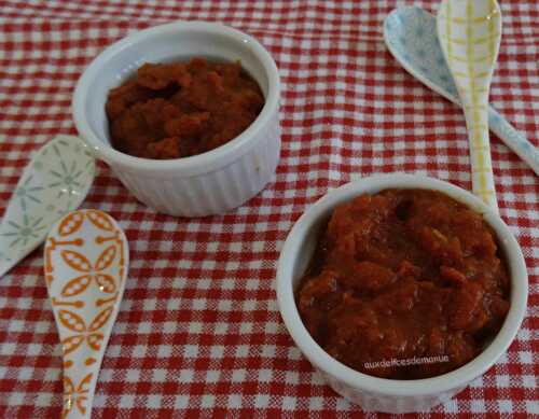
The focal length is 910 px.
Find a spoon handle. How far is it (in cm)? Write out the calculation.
Location: (481, 154)
Edges: (473, 103), (493, 209)
Size in the image = √((493 − 473)² + (209 − 103)²) = 108 px
True size ≈ 4.6 cm
Depth = focal length × true size ÷ size in the image = 910 × 4.6 ÷ 108 = 38.8 cm
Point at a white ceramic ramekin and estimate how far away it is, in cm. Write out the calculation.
Location: (373, 385)
Edges: (291, 232), (483, 372)
Size in the image = √((483 − 291)² + (372 − 232)²) = 238 px
True size ≈ 8.2 cm
Depth = focal length × true size ÷ size in the image = 910 × 8.2 ÷ 238 = 31.4 cm
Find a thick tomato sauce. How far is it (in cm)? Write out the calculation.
Location: (404, 284)
Edges: (296, 297), (506, 271)
Size in the image = √((506 − 296)² + (297 − 271)²) = 212 px
True size ≈ 7.3 cm
Depth = focal length × true size ÷ size in the image = 910 × 7.3 ÷ 212 = 31.3 cm
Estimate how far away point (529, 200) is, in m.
0.390
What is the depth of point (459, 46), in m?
0.423
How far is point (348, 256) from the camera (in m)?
0.321
